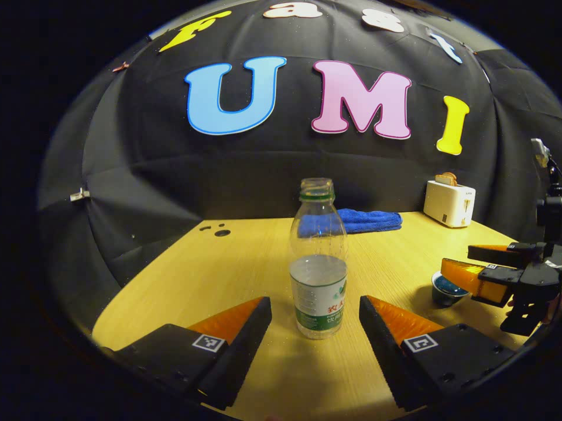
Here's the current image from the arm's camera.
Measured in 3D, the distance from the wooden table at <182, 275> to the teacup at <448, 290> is 19 in.
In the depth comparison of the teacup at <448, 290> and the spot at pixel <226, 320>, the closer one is the spot at pixel <226, 320>.
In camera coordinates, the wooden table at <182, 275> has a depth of 14 in.
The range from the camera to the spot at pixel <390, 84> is 16 in.
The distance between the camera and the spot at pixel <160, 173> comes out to 21 in.
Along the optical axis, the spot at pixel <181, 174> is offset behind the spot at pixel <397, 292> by 12 in.
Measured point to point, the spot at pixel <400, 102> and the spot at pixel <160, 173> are 34 in apart.
